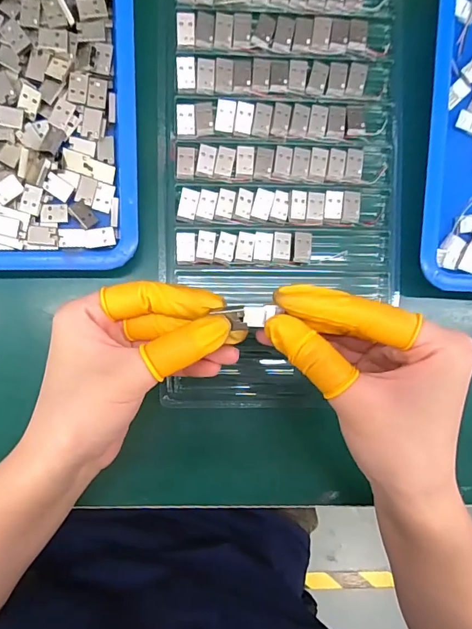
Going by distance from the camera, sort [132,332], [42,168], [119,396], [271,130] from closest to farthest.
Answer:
[119,396]
[132,332]
[42,168]
[271,130]

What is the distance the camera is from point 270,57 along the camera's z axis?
12.34 inches

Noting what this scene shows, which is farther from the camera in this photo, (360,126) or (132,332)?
(360,126)

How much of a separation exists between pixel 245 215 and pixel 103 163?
0.325 ft

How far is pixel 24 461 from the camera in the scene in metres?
0.202

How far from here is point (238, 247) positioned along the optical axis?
0.299m

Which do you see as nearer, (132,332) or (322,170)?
(132,332)

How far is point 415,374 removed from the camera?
199mm

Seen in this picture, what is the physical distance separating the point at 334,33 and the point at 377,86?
4.4cm

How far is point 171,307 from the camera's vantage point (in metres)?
0.219

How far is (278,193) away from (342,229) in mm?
50

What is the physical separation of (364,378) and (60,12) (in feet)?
0.943

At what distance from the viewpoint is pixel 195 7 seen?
0.308m

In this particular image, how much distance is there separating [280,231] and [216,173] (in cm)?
5.8

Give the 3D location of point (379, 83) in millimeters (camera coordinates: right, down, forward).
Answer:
(95, -153, 322)

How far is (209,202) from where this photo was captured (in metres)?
0.299

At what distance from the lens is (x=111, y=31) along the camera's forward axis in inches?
11.41

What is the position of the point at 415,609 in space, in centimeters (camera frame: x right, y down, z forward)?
(12.9, 21.2, 29.6)

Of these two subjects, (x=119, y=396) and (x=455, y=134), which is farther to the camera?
(x=455, y=134)

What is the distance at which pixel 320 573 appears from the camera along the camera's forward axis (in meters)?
1.032

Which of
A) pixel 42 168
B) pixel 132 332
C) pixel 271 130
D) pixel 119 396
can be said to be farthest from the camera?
pixel 271 130

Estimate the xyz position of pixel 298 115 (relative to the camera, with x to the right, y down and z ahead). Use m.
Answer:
(0.040, -0.131, 0.312)

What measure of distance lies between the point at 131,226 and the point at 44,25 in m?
0.136
